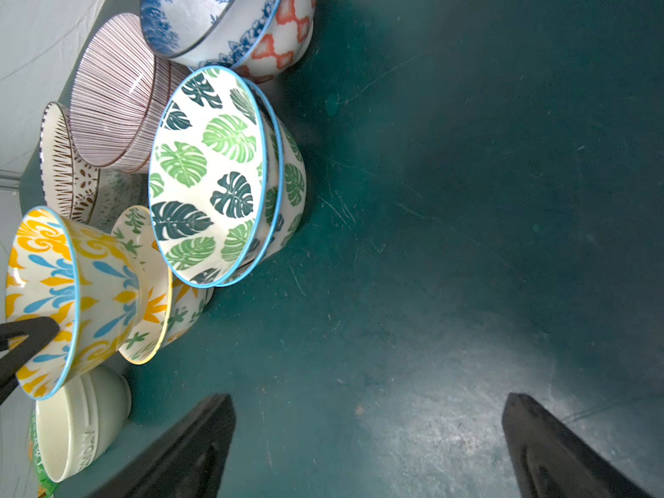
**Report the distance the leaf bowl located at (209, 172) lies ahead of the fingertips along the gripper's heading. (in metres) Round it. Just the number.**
0.17

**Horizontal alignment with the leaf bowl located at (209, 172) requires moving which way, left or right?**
left

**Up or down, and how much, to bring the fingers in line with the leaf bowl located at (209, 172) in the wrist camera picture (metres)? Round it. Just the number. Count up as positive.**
+0.04

